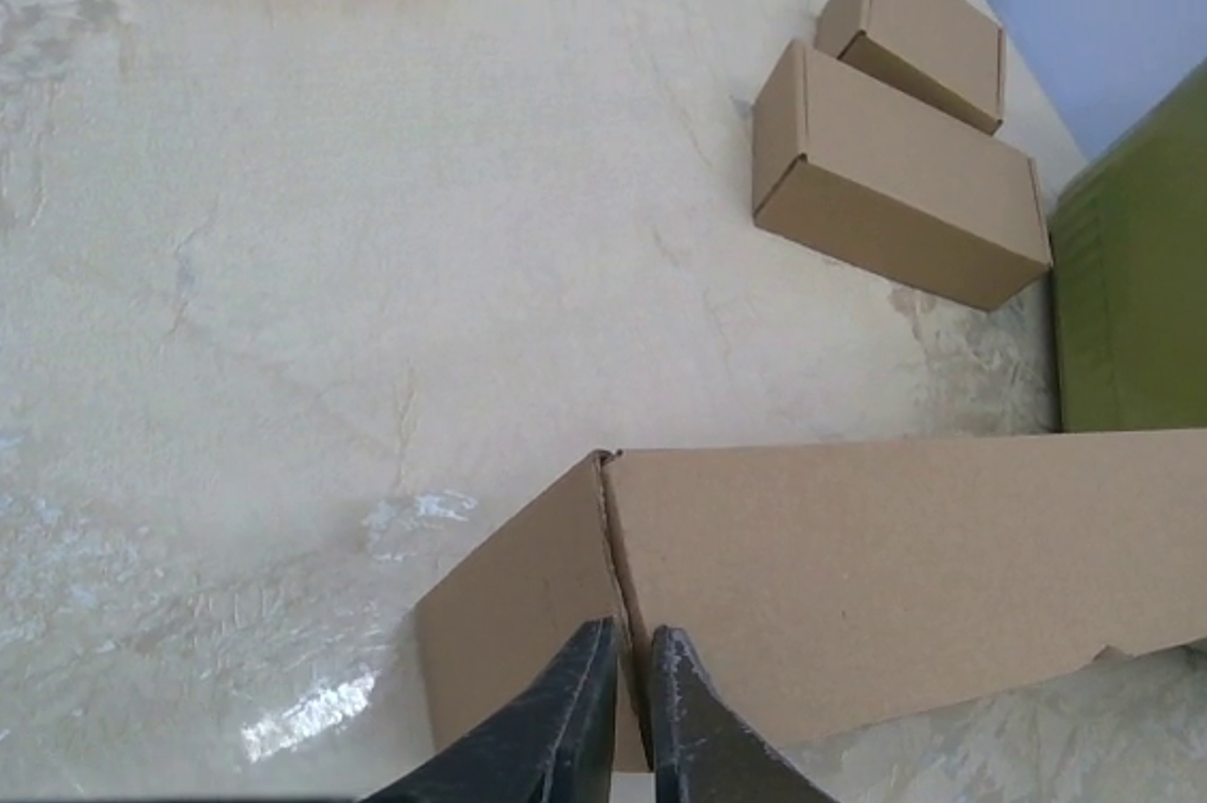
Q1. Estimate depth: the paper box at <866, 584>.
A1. roughly 172 mm

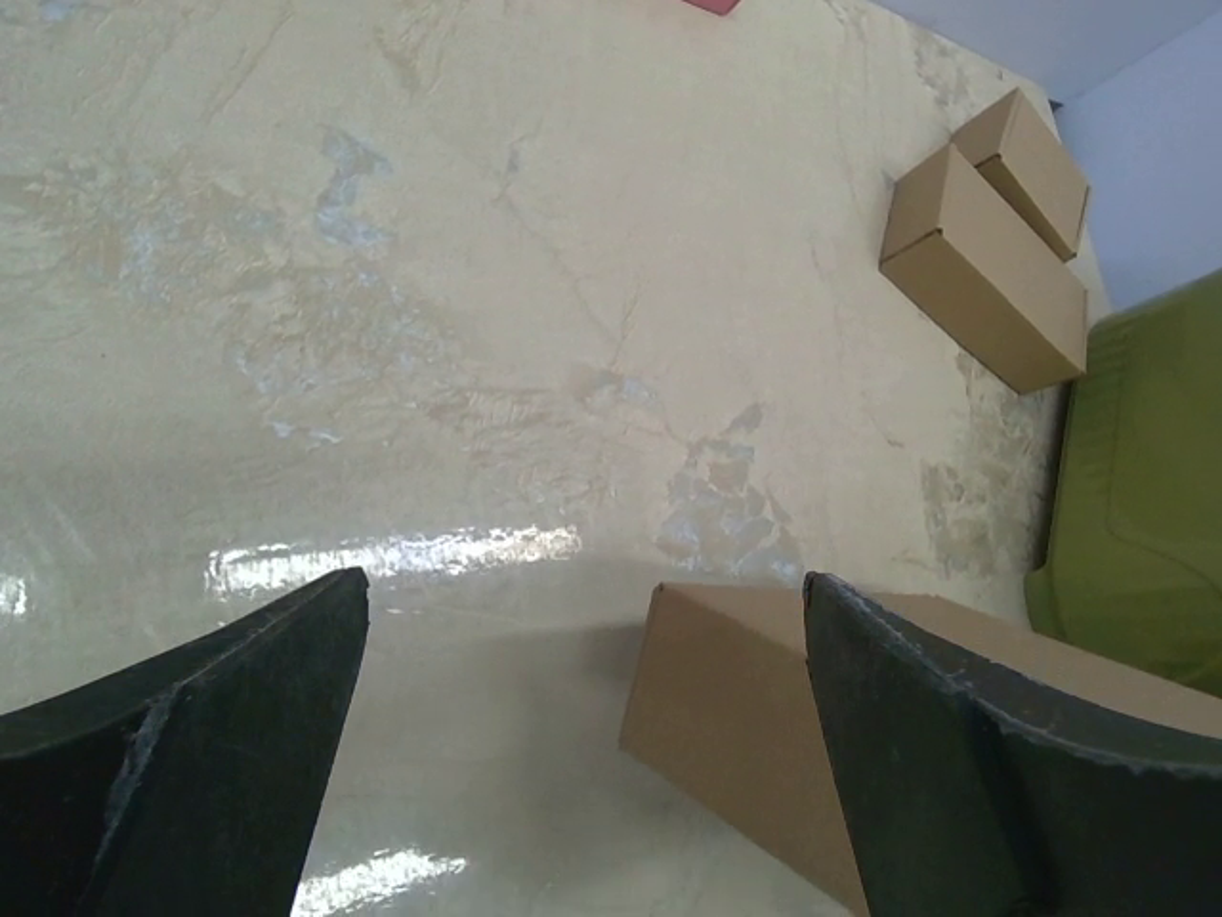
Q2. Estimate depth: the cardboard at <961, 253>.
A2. roughly 507 mm

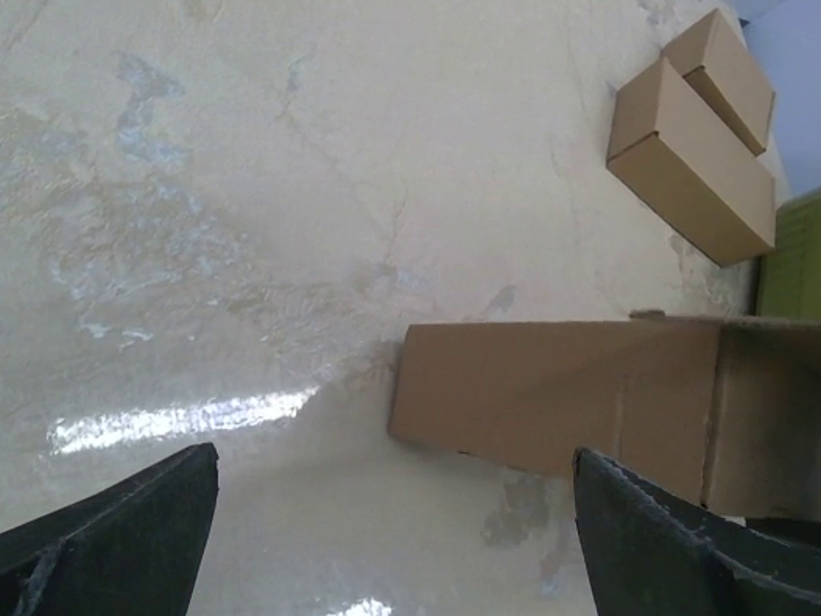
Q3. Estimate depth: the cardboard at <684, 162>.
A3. roughly 500 mm

